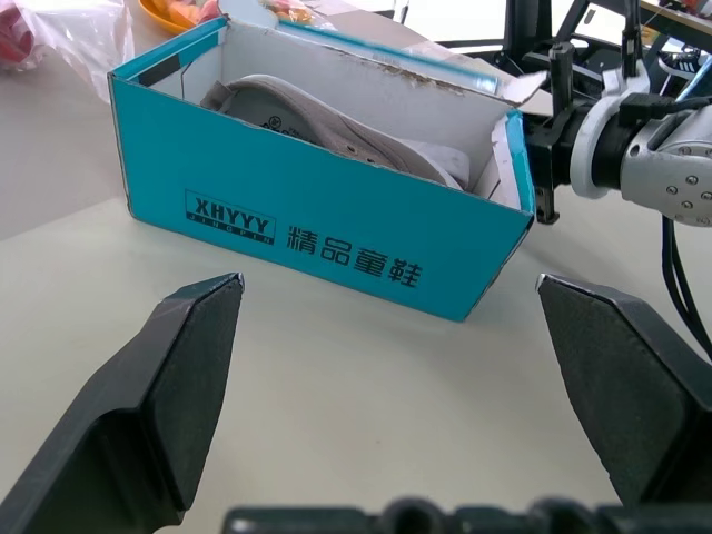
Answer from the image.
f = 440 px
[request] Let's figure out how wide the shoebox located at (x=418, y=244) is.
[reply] Approx. 21.8cm
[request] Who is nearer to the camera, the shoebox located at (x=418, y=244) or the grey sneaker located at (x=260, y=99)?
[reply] The shoebox
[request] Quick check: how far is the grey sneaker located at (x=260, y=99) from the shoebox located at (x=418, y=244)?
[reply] Approx. 14.0cm
